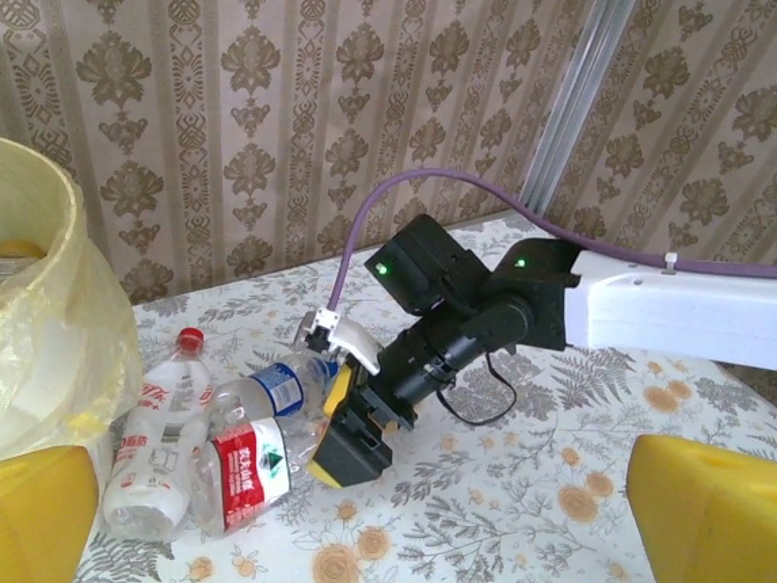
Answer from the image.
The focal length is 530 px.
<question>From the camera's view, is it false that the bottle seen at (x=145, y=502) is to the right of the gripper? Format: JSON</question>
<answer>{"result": "yes"}</answer>
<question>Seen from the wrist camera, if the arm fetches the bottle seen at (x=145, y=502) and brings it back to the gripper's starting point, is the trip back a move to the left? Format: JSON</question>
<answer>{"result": "no"}</answer>
